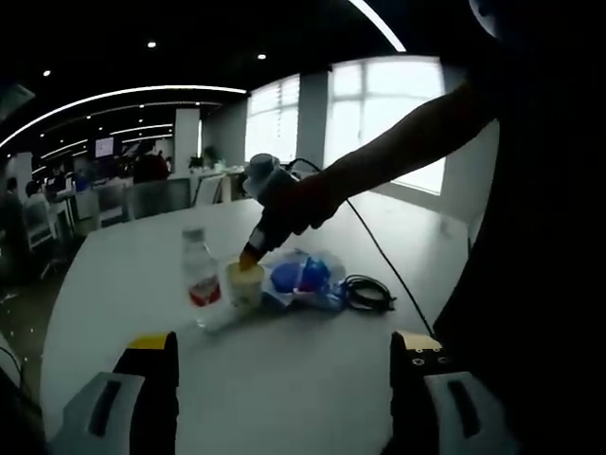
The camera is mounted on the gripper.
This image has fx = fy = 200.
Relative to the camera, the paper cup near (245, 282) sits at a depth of 31 cm.
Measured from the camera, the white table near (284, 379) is 22 cm away.
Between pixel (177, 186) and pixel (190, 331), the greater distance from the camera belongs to pixel (177, 186).
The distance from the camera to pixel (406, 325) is 30 cm.
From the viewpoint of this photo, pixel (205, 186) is 107 cm away.
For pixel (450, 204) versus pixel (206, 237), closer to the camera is pixel (206, 237).
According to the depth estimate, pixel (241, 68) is 266 cm from the camera.
